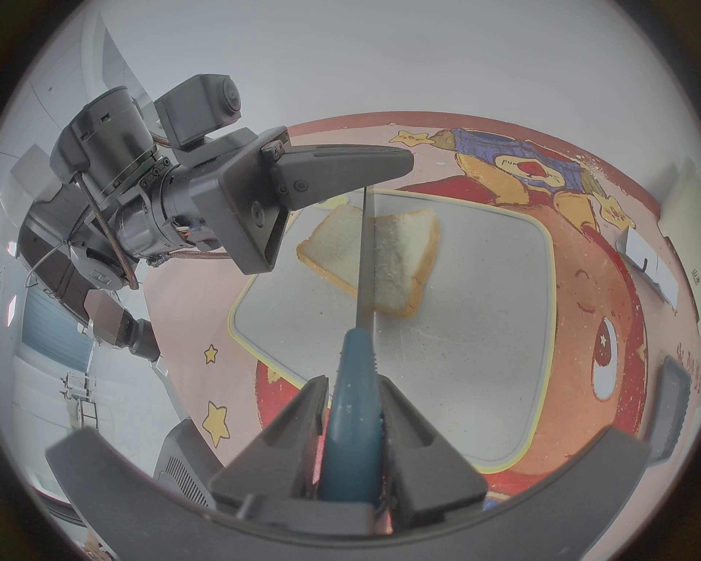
What's the straight distance from the surface at (x=205, y=279) over to the surface at (x=273, y=319)?
(A) 7cm
(B) 3cm
(C) 15cm
=> C
Next: depth of the surface at (x=205, y=279) minus depth of the surface at (x=241, y=345).
(A) 11cm
(B) 20cm
(C) 7cm
=> C
I'm trying to figure out how much farther back the surface at (x=506, y=326) is than the surface at (x=205, y=159). Any idea?
(A) 3cm
(B) 2cm
=> A
Between the surface at (x=371, y=133) and the surface at (x=255, y=179), how far is it?
(A) 18cm
(B) 31cm
(C) 10cm
=> B
What depth would a depth sensor at the camera report for the surface at (x=255, y=179)?
(A) 16cm
(B) 7cm
=> B
If you measured from the camera, would the surface at (x=273, y=319) or the surface at (x=371, y=133) be closer?
(A) the surface at (x=371, y=133)
(B) the surface at (x=273, y=319)
=> B
Report the point-to-point distance between the surface at (x=205, y=159) and the surface at (x=241, y=345).
(A) 15cm
(B) 5cm
(C) 9cm
=> A
